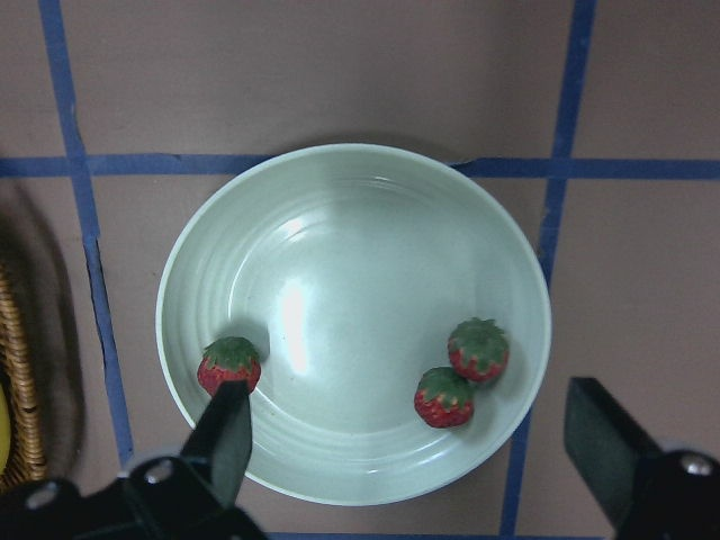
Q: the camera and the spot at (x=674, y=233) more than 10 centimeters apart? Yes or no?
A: yes
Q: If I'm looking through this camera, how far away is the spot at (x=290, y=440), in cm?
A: Its depth is about 29.3 centimeters.
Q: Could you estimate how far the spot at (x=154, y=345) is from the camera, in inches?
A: About 11.3 inches.
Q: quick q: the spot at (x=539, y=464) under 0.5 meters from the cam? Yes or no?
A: yes
